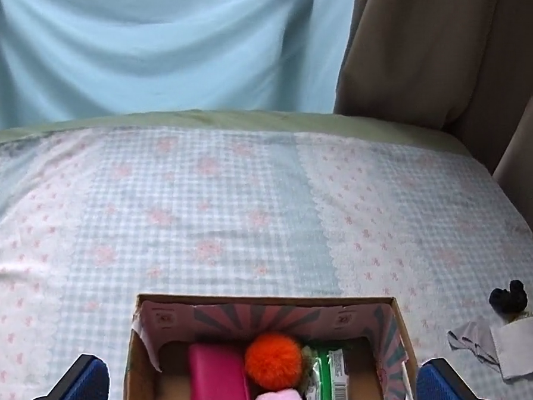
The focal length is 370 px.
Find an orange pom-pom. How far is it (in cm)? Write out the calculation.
Position in the image: (271, 359)
Edges: (245, 361), (302, 361)
Size in the image = 302 − 245 = 57 px
Real size ≈ 6.6 cm
Distance from the camera = focal length × real size / size in the image = 370 × 6.6 / 57 = 42.8 cm
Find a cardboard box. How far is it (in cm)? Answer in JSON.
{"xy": [381, 359], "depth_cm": 46.0}
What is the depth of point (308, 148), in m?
0.780
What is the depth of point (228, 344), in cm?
46.9
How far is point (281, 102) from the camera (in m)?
1.112
